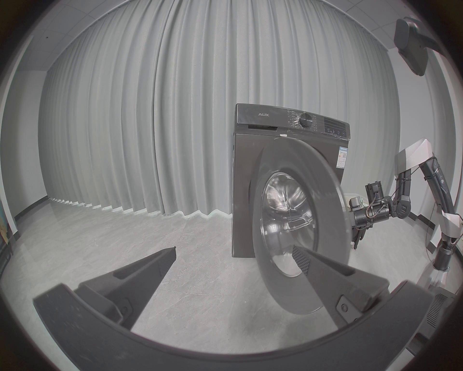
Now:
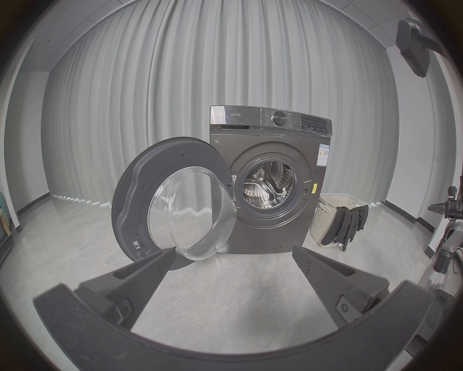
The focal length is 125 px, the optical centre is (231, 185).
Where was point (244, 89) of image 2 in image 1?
[257, 89]
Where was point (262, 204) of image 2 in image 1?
[278, 206]
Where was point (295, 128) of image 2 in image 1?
[319, 131]
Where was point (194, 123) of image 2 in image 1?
[205, 122]
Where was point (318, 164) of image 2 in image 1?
[337, 166]
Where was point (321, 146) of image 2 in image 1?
[341, 148]
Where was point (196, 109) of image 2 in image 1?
[206, 107]
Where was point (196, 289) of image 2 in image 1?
[218, 298]
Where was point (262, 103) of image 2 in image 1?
[275, 104]
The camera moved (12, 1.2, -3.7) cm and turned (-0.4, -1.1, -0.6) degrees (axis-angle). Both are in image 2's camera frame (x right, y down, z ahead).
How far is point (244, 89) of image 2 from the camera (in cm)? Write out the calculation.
Same point in image 1: (257, 89)
Lens distortion: too large to triangulate
Depth ~ 86.1 cm
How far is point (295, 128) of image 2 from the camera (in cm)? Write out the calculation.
Same point in image 1: (319, 131)
Lens distortion: too large to triangulate
Depth ~ 48.1 cm
